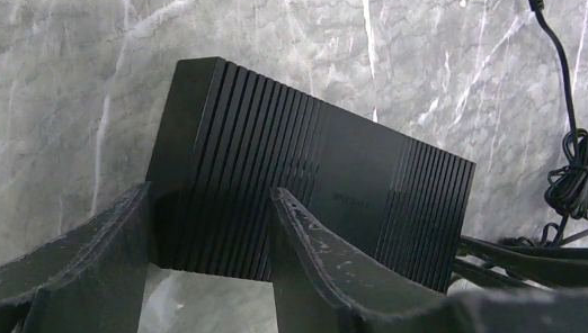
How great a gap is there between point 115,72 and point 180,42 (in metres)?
0.03

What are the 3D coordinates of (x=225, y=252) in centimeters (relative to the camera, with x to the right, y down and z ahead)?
(-2.2, 2.7, 15.5)

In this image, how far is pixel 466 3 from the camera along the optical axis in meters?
0.26

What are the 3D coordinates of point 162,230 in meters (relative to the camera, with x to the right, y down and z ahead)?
(-0.040, 0.019, 0.146)

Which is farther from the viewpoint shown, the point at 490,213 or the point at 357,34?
the point at 490,213

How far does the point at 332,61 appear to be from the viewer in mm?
207

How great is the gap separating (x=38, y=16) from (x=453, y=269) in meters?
0.19

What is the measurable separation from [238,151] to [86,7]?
0.216 ft

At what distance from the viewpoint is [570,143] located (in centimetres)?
32.8

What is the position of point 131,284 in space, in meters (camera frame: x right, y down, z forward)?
(-0.042, 0.030, 0.121)

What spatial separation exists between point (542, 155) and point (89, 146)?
0.28 meters

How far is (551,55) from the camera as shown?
31.5cm

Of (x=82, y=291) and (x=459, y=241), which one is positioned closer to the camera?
(x=82, y=291)

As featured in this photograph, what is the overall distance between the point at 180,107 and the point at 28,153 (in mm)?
48

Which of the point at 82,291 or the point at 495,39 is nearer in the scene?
the point at 82,291

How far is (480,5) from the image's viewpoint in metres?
0.27

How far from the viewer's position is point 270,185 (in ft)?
0.53

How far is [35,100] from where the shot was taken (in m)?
0.14

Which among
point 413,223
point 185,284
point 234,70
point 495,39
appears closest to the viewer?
point 234,70

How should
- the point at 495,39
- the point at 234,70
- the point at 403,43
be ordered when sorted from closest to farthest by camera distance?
the point at 234,70, the point at 403,43, the point at 495,39

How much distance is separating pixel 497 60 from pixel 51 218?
0.797ft

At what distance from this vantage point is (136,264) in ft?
0.42

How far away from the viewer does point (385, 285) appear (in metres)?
0.08
